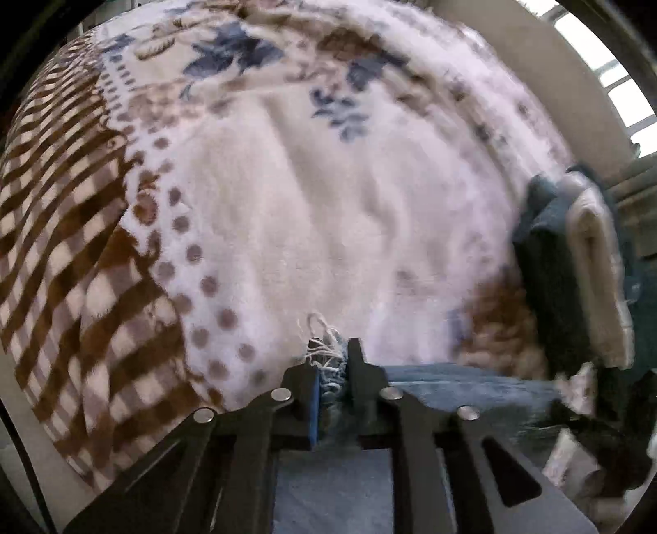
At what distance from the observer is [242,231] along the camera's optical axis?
14.7 cm

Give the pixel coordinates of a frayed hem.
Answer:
(324, 353)

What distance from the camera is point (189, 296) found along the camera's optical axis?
12.7cm

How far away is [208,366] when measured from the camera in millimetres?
123

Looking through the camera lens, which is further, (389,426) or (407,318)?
(407,318)

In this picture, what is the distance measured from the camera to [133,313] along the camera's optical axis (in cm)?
11.1

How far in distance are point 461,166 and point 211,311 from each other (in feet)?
0.970

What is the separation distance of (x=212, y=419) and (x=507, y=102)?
0.818 metres

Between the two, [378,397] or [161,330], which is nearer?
[378,397]

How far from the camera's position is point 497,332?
221 mm

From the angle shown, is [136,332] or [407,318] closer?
[136,332]

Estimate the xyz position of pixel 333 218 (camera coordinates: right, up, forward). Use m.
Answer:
(0.002, 0.043, 0.173)

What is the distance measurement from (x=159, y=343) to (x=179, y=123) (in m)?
0.161

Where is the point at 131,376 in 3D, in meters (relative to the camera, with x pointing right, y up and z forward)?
(-0.116, -0.055, 0.105)

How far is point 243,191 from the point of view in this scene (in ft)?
0.497

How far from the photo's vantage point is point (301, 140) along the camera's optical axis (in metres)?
0.177

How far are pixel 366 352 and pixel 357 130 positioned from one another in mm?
188

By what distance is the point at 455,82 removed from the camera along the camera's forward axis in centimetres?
30.9
